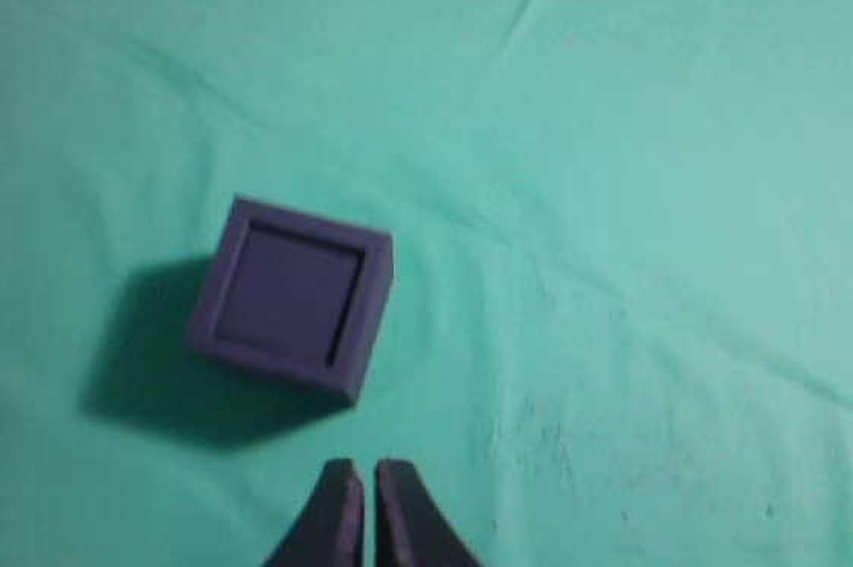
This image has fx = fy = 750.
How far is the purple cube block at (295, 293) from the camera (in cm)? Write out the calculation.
Actual span ≈ 8.0 cm
Endpoints: (269, 374), (319, 219)
Span in pixels = √((319 - 269)² + (374 - 219)²) = 163 px
Distance from the camera = focal length × actual span / span in pixels = 750 × 8.0 / 163 = 36.8 cm
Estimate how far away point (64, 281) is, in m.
0.45
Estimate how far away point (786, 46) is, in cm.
46.5
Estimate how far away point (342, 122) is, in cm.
47.4
